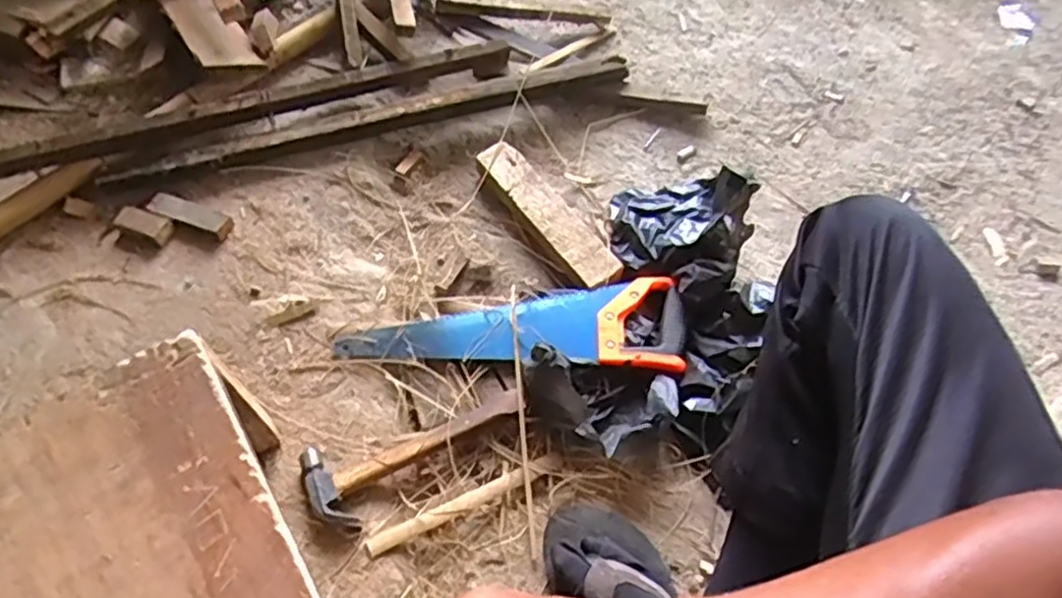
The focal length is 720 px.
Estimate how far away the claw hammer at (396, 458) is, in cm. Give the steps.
Opposite edges: (301, 473), (519, 409)
Physical size across the line of sight: about 24.2 cm
Size in the image = sqrt((519 - 301)^2 + (473 - 409)^2) = 227 px
Distance = focal length * physical size / size in the image = 720 * 24.2 / 227 = 76.8 cm
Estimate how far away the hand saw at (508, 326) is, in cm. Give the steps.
Opposite edges: (332, 346), (685, 362)
Physical size across the line of sight: about 42.4 cm
Size in the image = sqrt((685 - 332)^2 + (362 - 346)^2) = 353 px
Distance = focal length * physical size / size in the image = 720 * 42.4 / 353 = 86.5 cm
